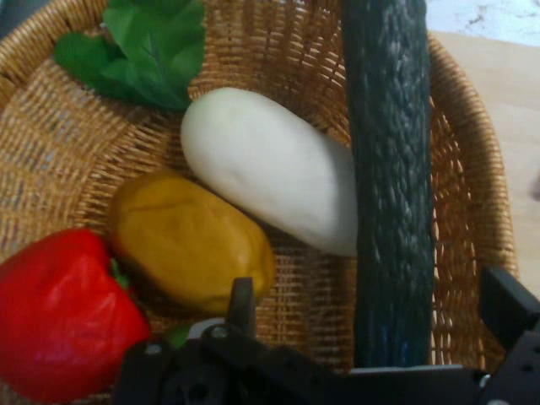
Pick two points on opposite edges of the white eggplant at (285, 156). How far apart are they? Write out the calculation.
True span ≈ 5.6 cm
Opposite edges: (253, 213), (306, 121)
Apparent span = √((306 - 253)² + (213 - 121)²) = 106 px
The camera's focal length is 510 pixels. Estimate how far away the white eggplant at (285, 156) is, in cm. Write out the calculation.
Distance from the camera = focal length × true span / apparent span = 510 × 5.6 / 106 = 26.9 cm
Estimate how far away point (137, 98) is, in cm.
28.6
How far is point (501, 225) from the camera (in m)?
0.23
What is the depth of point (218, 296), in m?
0.24
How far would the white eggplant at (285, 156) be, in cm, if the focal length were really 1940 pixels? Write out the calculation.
Distance from the camera = focal length × true span / apparent span = 1940 × 5.6 / 106 = 102.5 cm
